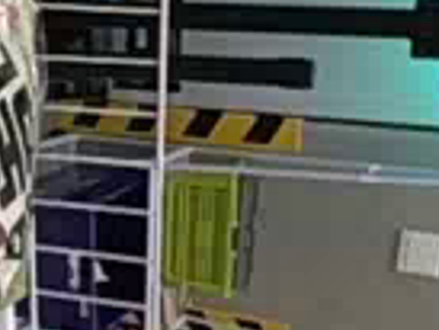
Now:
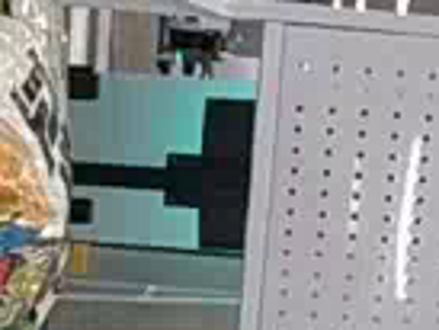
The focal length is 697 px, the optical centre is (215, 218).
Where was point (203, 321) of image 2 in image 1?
[431, 208]
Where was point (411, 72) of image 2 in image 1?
out of view
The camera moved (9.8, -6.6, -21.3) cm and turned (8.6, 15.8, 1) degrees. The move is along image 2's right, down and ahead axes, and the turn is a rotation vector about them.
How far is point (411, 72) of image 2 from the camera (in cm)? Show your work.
Match in image 1: out of view, so can't triangulate
Estimated depth ≈ 52.6 cm
